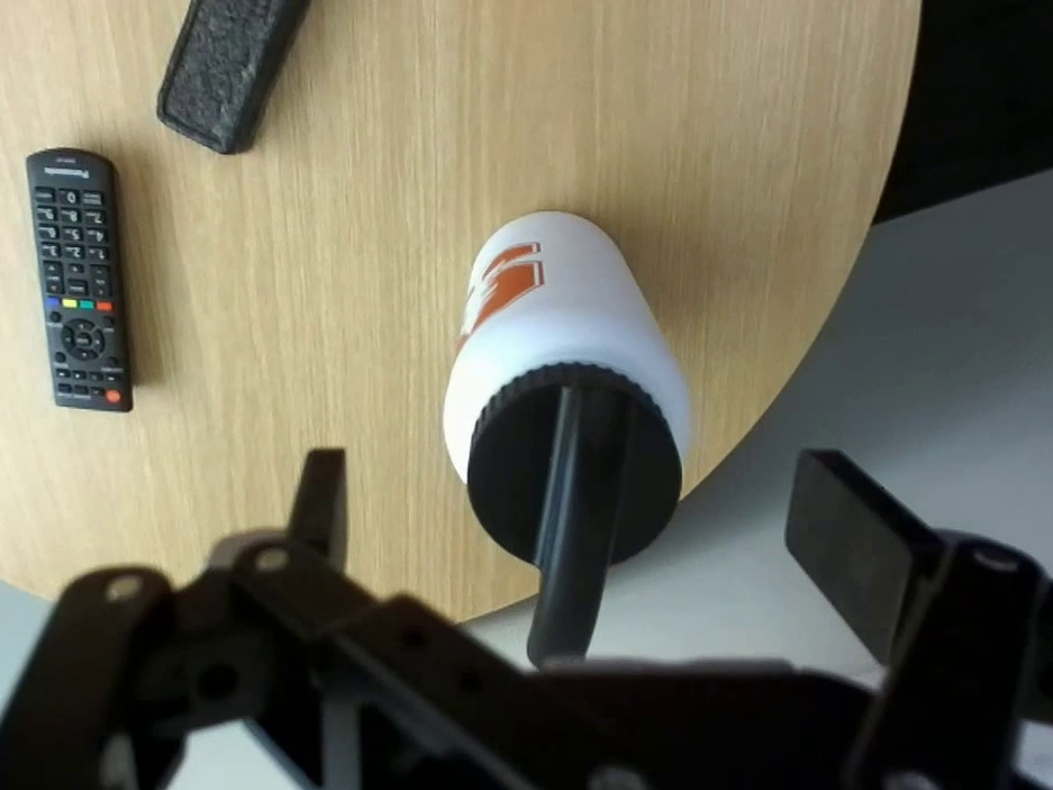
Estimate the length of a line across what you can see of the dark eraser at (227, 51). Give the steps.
True size ≈ 5.1 cm
Endpoints: (181, 32), (277, 71)
Size in pixels = √((277 − 181)² + (71 − 32)²) = 104 px
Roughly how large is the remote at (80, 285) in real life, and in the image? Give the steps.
True size ≈ 15.4 cm
Endpoints: (68, 148), (92, 408)
Size in pixels = √((92 − 68)² + (408 − 148)²) = 261 px
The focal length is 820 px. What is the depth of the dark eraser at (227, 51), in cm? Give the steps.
Distance = focal length × true size ÷ size in pixels = 820 × 5.1 ÷ 104 = 40.2 cm
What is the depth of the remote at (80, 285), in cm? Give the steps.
Distance = focal length × true size ÷ size in pixels = 820 × 15.4 ÷ 261 = 48.4 cm
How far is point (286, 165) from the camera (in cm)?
46.7
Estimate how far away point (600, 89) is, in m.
0.433
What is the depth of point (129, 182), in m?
0.482
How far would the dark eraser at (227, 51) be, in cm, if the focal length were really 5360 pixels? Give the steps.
Distance = focal length × true size ÷ size in pixels = 5360 × 5.1 ÷ 104 = 262.8 cm
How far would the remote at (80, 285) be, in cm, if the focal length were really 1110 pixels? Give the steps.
Distance = focal length × true size ÷ size in pixels = 1110 × 15.4 ÷ 261 = 65.5 cm
